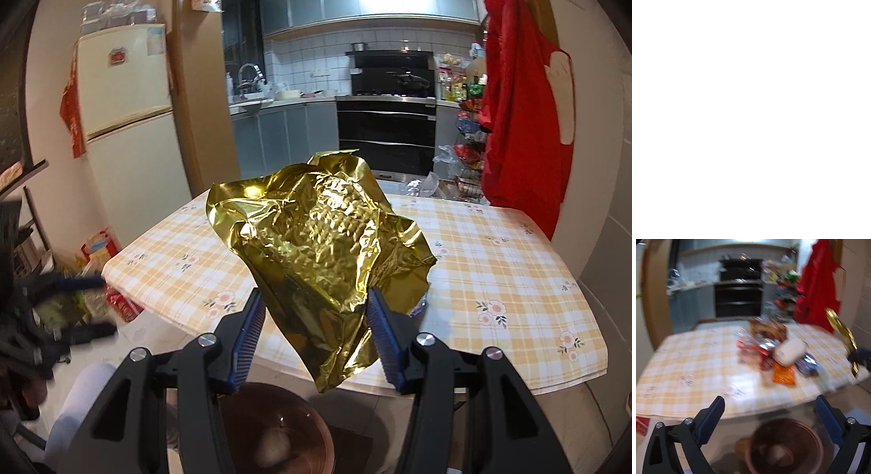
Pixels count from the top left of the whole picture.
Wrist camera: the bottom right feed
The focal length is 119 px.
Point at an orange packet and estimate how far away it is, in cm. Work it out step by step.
Position in the image: (783, 375)
Endpoints: (772, 371), (794, 375)
Size in the image = √((794 - 772)² + (375 - 371)²) = 22 px
Real size ≈ 7.7 cm
Distance = focal length · real size / size in the image = 119 · 7.7 / 22 = 41.7 cm
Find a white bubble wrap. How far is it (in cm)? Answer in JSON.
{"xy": [778, 456], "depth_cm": 43.1}
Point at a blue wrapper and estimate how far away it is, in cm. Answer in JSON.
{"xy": [808, 365], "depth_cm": 43.0}
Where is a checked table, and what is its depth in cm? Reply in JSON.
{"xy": [692, 369], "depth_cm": 38.4}
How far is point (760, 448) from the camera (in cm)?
42.4
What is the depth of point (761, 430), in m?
0.359
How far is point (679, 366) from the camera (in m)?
0.387
